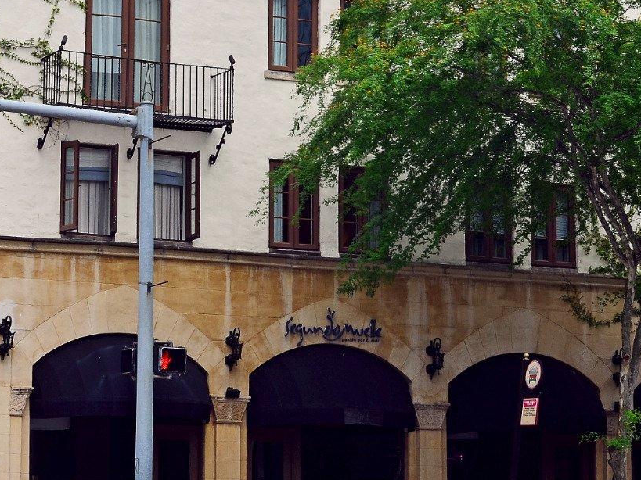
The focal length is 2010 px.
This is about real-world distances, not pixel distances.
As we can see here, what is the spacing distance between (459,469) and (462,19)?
33.4ft

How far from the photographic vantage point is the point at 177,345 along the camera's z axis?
36232mm

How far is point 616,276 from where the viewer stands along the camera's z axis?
1649 inches

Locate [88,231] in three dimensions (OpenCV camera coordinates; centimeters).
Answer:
(-432, -15, 3729)

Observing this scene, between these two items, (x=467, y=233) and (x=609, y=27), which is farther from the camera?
(x=467, y=233)

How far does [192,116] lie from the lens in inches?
1504

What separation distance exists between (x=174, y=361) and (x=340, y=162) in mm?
7996

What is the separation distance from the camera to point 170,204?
38.3 metres

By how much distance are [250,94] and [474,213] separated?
4963mm

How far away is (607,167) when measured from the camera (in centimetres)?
3645

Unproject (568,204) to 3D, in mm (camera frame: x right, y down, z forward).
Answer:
(4837, -698, 39343)

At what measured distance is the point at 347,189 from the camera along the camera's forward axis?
3984 cm

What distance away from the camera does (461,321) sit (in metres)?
40.4

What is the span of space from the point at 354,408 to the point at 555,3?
8.84 meters

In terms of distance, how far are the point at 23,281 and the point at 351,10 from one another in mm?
7834

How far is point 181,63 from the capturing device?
38.4m

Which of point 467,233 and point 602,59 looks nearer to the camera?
point 602,59

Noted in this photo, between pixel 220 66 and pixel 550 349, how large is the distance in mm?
8995

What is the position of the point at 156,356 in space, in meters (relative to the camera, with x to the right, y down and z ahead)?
(-2.81, 1.99, 34.41)

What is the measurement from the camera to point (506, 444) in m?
40.9
